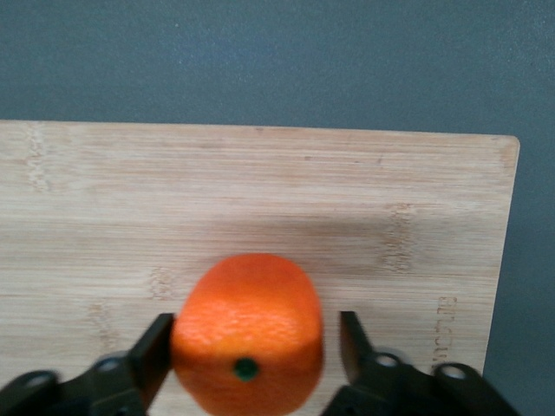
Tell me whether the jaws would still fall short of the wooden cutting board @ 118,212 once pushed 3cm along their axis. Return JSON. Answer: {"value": false}
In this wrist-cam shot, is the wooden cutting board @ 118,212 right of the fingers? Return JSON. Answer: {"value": false}
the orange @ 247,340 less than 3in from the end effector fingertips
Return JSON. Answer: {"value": true}
